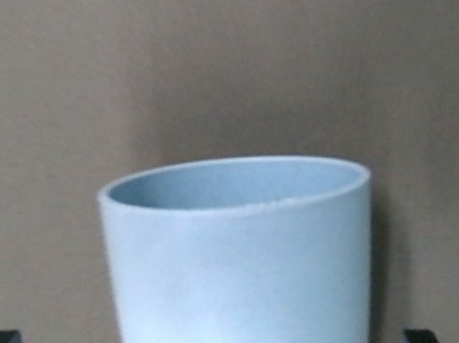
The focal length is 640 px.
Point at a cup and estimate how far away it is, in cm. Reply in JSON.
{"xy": [239, 256], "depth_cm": 15.4}
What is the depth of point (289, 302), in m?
0.159
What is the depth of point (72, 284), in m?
0.234
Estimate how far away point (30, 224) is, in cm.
23.6
